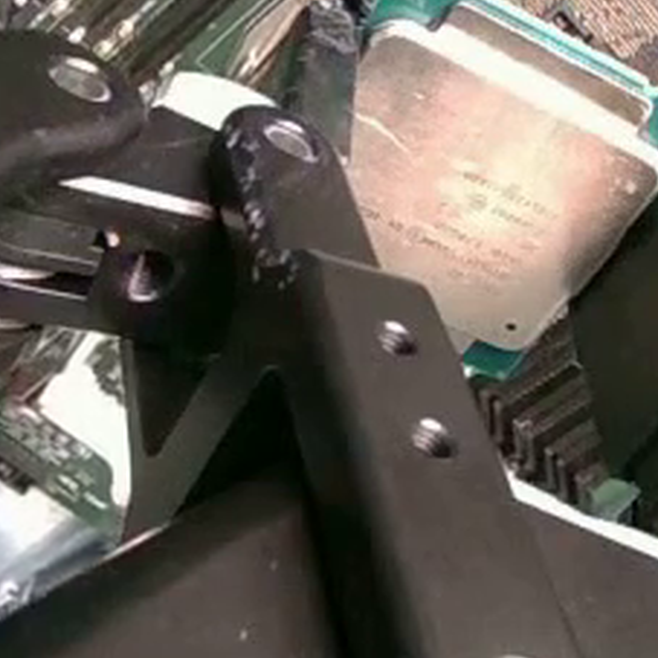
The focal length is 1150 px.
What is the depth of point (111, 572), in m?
0.068
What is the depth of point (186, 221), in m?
0.109
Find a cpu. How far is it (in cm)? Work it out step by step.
Location: (511, 146)
Opposite edges: (363, 35), (606, 254)
Size in pixels = sqrt((606 - 363)^2 + (254 - 35)^2) = 327 px
Actual size: about 4.2 cm
Distance from the camera = focal length * actual size / size in pixels = 1150 * 4.2 / 327 = 14.8 cm
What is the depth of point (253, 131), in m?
0.114
